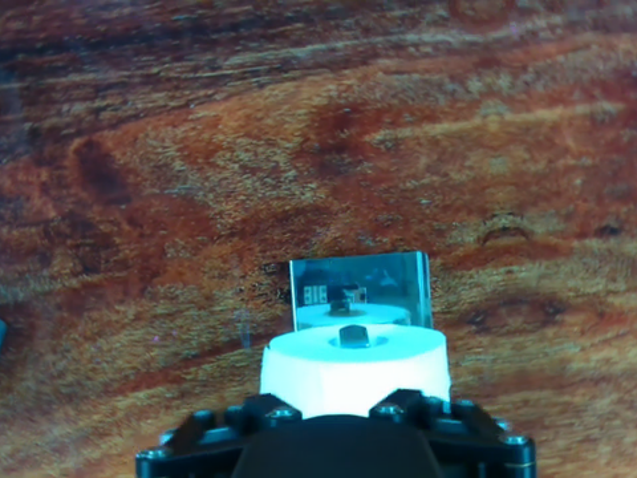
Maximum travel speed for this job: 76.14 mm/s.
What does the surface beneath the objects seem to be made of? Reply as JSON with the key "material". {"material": "wood"}
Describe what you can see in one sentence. A black gripper at the bottom edge is by a bright white rounded object with a small dark piece on top, in front of a shiny rectangular item on a reddish-brown wooden surface.
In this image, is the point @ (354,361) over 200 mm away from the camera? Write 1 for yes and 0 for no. 1
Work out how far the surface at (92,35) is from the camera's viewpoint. Approximately 444 mm.
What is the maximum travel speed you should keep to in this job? The maximum travel speed is 76.14 mm/s.
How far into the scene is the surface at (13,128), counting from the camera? Roughly 448 mm.
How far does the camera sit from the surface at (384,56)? It's 439 mm away.
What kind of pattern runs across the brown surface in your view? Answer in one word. Grain
